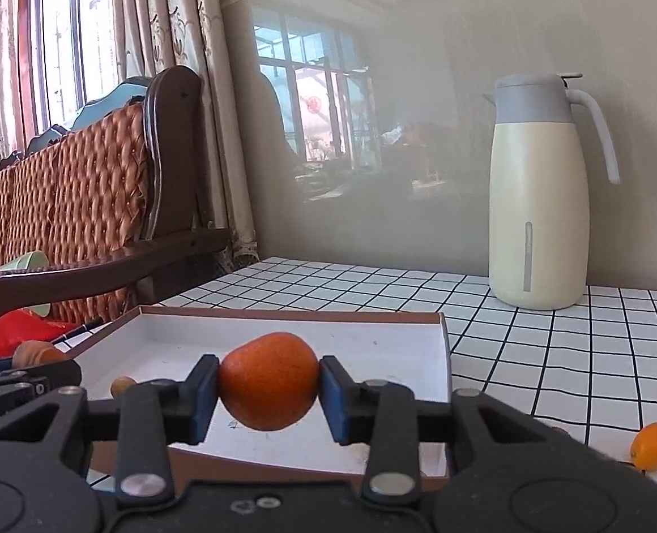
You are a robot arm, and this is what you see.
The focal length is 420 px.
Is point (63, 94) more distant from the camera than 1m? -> yes
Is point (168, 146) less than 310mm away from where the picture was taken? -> no
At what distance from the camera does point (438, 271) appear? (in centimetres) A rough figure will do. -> 67cm
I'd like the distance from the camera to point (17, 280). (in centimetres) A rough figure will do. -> 45cm
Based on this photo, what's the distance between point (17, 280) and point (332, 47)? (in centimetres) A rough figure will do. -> 62cm
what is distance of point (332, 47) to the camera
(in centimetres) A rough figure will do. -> 66cm
